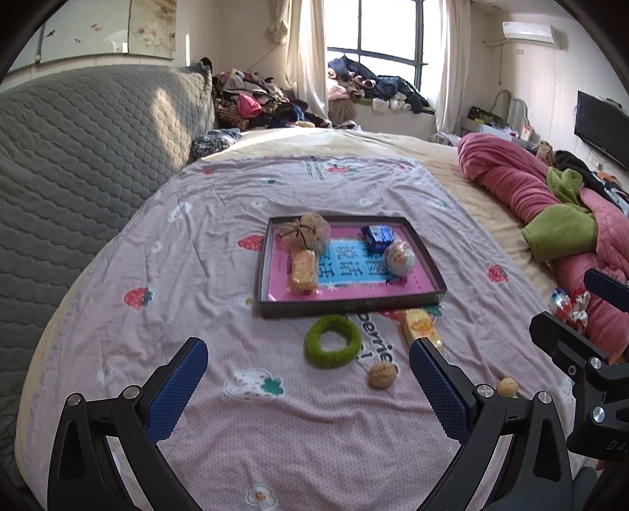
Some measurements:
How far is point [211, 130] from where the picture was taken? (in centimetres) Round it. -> 123
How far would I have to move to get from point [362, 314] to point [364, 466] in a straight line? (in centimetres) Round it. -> 22
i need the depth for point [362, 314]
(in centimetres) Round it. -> 36
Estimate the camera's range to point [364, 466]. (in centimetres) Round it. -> 19
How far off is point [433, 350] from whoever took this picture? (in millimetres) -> 94
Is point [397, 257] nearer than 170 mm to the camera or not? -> No
